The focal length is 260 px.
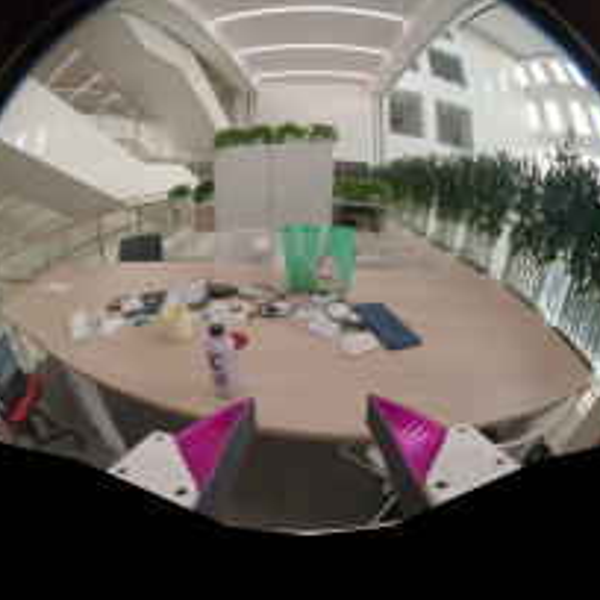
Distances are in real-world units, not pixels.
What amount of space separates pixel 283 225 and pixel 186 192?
157.8cm

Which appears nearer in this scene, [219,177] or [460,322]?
[460,322]

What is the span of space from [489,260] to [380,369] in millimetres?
2854

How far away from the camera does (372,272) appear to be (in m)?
1.310

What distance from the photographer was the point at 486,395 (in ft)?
1.582

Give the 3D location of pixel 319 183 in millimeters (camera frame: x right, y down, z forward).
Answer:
(234, -1489, 3054)

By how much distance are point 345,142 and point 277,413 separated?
753.4 centimetres

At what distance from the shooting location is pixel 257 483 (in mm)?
1192

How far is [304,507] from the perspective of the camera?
1.054 m

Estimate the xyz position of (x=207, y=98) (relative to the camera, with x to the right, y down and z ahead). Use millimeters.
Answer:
(-2443, -5149, 4662)

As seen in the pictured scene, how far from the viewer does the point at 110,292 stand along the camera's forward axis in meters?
1.044

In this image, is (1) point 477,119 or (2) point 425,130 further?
(2) point 425,130

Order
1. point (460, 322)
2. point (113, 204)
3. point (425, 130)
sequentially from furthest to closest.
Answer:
point (425, 130) → point (113, 204) → point (460, 322)

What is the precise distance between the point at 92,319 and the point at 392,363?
113.0cm

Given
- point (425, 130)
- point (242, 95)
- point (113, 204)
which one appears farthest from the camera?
point (242, 95)

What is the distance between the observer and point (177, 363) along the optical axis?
0.624m

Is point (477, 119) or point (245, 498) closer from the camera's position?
point (245, 498)

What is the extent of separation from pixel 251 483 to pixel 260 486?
57 millimetres

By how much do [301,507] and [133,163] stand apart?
5401 millimetres

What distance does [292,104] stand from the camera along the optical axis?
19.575ft

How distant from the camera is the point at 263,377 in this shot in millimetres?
594

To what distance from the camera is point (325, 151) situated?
2859mm

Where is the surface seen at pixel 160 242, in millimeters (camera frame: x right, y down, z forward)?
(-1159, -473, 1864)
